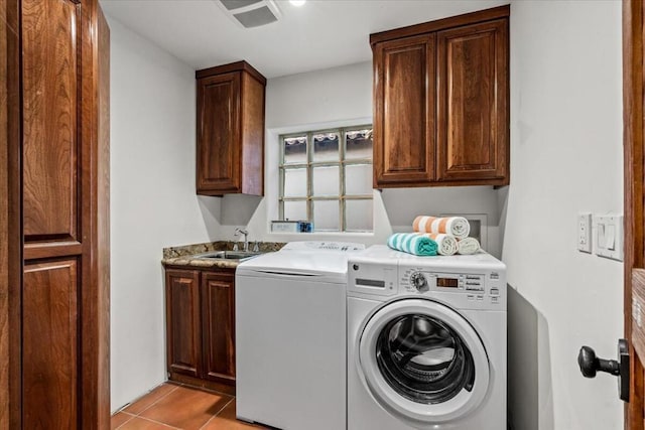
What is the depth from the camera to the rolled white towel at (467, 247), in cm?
169.9
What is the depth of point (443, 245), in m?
1.658
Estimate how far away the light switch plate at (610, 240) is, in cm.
71.8
